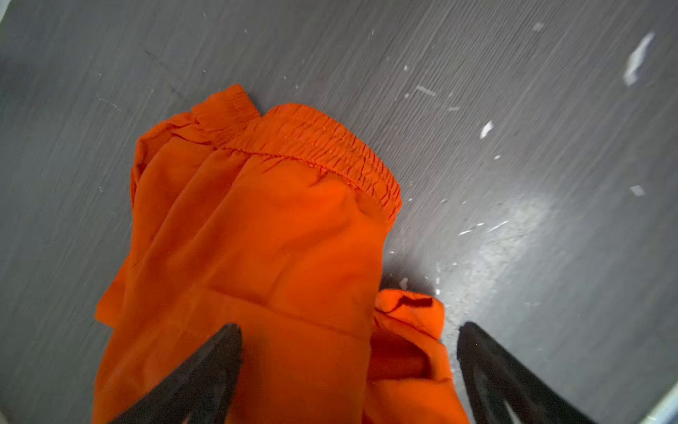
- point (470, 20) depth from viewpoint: 20 cm
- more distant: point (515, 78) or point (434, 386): point (515, 78)
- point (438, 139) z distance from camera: 20 cm
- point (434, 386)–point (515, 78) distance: 22 cm
